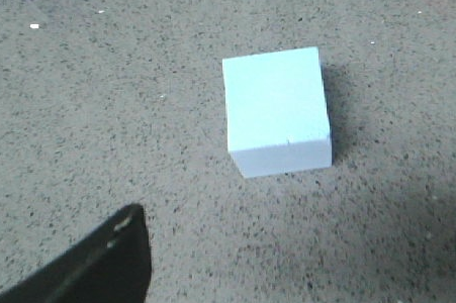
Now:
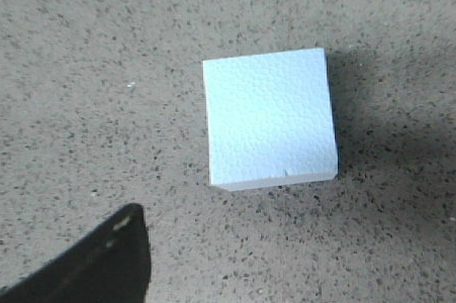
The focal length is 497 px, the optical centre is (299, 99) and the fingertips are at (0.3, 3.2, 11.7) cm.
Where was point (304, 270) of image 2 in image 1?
[308, 243]
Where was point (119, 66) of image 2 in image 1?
[154, 81]
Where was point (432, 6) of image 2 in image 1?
[410, 27]
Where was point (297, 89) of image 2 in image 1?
[297, 78]
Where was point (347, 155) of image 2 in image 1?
[343, 146]
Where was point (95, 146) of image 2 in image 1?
[132, 145]
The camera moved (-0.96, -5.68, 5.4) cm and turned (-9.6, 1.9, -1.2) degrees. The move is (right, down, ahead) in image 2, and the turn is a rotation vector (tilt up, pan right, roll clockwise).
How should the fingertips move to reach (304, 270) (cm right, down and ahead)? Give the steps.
Match in image 1: (308, 243)
Lens distortion: small
Corrected for the turn = (308, 243) rotated by (9.6, -1.9, 1.2) degrees = (289, 156)
Shift in y = 156 - 270 = -114 px
Pixels from centre = 156 - 99 = 57 px
Depth = (focal length × move down - pixels from centre × move ahead) / shift = (497 × (-5.68) - 57 × 5.4) / (-114) = (-2822.96 - 307.8) / (-114) = -3130.76 / (-114) = 27.5 cm
Right of the camera = (x - centre x) × depth / focal length = (304 - 299) × 27.5 / 497 = 0.3 cm
Down from the camera = (y - centre y) × depth / focal length = (270 - 99) × 27.5 / 497 = 9.5 cm
From the fingertips = (right, down, depth) - fingertips = (0.3, 9.5, 27.5) - (0.3, 3.2, 11.7) = (0.0, 6.3, 15.8) cm
Between the fingers? no
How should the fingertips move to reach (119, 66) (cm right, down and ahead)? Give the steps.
Match in image 1: (154, 81)
Lens distortion: small
Corrected for the turn = (154, 81) rotated by (9.6, -1.9, 1.2) degrees = (134, -8)
Shift in y = -8 - 66 = -74 px
Pixels from centre = -8 - 99 = -107 px
Depth = (focal length × move down - pixels from centre × move ahead) / shift = (497 × (-5.68) - (-107) × 5.4) / (-74) = (-2822.96 - (-577.8)) / (-74) = -2245.16 / (-74) = 30.3 cm
Right of the camera = (x - centre x) × depth / focal length = (119 - 299) × 30.3 / 497 = -11.0 cm
Down from the camera = (y - centre y) × depth / focal length = (66 - 99) × 30.3 / 497 = -2.0 cm
From the fingertips = (right, down, depth) - fingertips = (-11.0, -2.0, 30.3) - (0.3, 3.2, 11.7) = (-11.3, -5.2, 18.6) cm
Between the fingers? no
